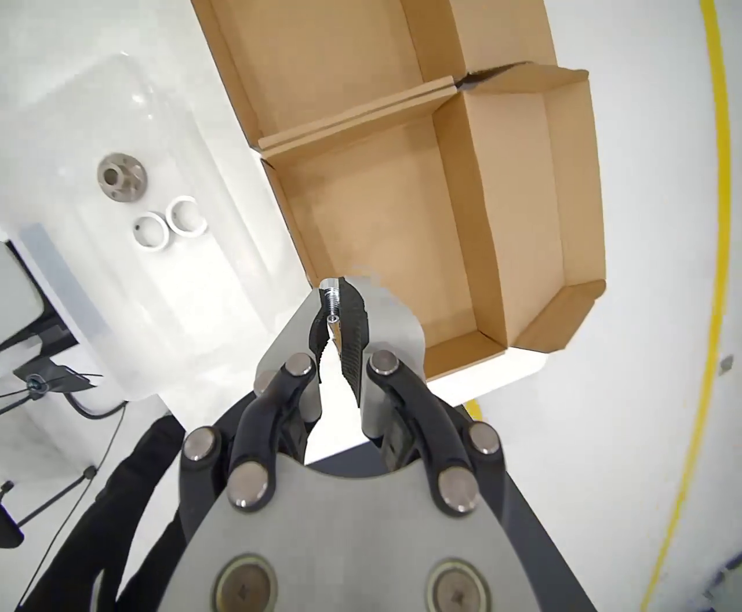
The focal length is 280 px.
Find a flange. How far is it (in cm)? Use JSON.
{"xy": [120, 175], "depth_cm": 30.4}
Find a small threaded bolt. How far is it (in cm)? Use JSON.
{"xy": [329, 288], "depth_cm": 12.9}
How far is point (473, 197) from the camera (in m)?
0.319
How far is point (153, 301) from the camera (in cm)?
37.0
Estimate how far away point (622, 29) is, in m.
0.469
